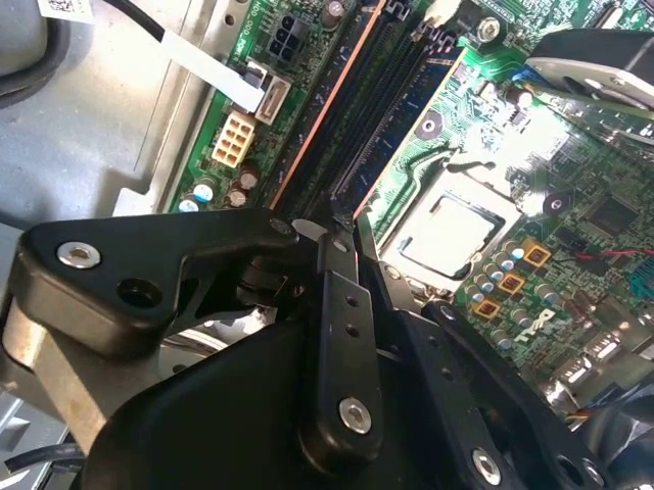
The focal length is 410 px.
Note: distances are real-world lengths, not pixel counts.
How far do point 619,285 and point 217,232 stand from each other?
0.220m

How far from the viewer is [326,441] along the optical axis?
0.059 m

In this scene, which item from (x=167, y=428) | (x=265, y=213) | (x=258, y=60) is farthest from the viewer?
(x=258, y=60)

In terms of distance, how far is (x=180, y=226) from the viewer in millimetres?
92

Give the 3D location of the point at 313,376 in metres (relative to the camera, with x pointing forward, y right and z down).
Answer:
(0.071, -0.002, 0.023)

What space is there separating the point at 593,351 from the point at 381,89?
19.8 cm

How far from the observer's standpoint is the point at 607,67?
0.099 metres

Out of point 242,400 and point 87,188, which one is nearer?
point 242,400

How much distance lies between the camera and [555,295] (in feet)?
0.683

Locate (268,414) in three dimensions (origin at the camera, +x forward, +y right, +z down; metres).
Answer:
(0.065, -0.009, 0.028)

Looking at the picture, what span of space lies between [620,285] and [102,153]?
26.8 cm

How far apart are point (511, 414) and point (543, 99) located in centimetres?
12.1

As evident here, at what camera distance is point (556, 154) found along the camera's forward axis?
175 millimetres

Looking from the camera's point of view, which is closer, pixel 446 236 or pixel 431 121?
pixel 431 121

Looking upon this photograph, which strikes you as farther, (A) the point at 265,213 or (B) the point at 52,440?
(B) the point at 52,440

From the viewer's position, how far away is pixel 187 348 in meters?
0.219

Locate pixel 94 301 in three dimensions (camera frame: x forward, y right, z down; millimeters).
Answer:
(64, -37, 9)

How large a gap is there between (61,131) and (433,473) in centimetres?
19.1

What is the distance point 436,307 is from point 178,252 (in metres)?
0.076

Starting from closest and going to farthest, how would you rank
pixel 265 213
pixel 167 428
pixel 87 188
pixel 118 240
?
1. pixel 167 428
2. pixel 118 240
3. pixel 265 213
4. pixel 87 188

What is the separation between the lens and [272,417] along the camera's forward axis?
0.065 metres

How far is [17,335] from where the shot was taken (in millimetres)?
69

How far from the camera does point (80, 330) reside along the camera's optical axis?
0.065 metres
